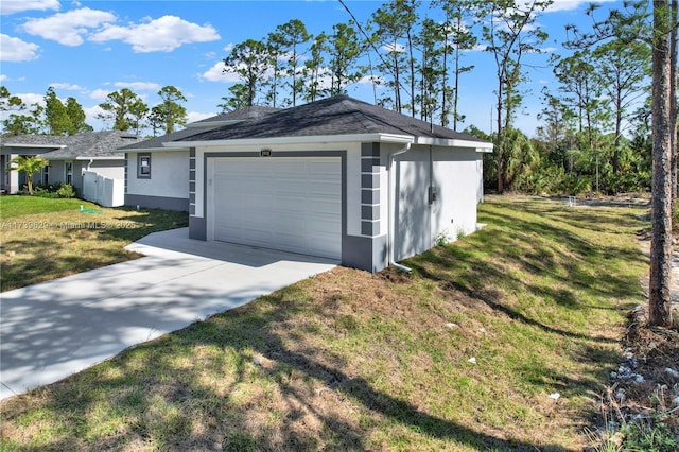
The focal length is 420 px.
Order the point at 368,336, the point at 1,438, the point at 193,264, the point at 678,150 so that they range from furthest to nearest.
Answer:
the point at 678,150 > the point at 193,264 > the point at 368,336 > the point at 1,438

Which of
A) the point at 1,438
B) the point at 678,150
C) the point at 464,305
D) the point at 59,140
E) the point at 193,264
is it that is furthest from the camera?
the point at 59,140

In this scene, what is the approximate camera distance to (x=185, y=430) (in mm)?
3285

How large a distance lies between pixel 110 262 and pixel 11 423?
5390mm

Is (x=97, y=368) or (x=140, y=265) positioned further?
(x=140, y=265)

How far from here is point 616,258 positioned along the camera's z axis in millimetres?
10797

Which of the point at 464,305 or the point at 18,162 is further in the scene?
the point at 18,162

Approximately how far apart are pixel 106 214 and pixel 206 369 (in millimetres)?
13304

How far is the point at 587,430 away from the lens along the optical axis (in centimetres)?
395

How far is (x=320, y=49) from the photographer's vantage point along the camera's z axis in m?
31.4

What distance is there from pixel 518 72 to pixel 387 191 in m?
25.6

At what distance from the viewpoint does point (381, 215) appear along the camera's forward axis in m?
7.78

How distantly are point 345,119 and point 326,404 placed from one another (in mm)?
5926

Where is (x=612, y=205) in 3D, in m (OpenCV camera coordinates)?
(13.67, -1.03, 21.20)

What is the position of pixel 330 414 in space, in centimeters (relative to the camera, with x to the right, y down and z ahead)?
(-8, 167, 375)

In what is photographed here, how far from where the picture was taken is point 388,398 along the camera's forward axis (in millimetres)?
4094

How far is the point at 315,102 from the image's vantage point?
11266mm

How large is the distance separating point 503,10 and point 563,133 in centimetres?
1923

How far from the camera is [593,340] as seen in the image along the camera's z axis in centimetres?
615

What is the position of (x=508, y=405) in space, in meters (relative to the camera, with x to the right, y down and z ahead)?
(1.71, 1.82, 4.28)

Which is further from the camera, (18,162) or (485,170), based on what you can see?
(485,170)

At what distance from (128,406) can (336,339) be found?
91.2 inches

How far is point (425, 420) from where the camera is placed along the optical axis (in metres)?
3.85
